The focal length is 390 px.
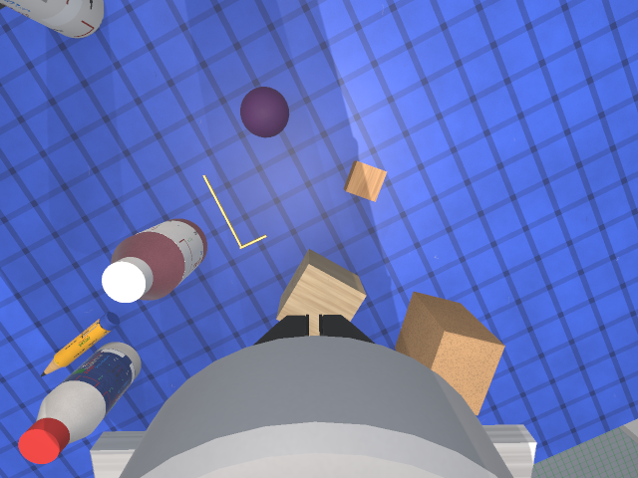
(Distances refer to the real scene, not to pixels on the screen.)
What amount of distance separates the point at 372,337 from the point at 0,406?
406 millimetres

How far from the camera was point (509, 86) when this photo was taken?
361 mm

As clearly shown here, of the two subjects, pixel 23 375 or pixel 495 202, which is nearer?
pixel 495 202

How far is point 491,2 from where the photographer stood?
34.6 cm

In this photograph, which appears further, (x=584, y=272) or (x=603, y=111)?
(x=584, y=272)

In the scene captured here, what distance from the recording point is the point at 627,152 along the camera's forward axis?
37.6cm

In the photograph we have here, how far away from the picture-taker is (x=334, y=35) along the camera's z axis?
0.35m

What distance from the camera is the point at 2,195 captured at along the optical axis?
0.37 m

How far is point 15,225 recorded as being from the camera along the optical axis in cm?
37.7

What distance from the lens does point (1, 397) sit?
16.30 inches

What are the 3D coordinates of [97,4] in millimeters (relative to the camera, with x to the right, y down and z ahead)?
(-187, -197, 326)

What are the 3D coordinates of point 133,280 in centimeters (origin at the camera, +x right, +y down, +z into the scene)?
(-12.9, 2.9, 26.8)

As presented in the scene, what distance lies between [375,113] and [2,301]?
0.42 metres

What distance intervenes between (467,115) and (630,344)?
0.31 meters

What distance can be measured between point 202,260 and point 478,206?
279 mm

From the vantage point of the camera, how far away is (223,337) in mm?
406
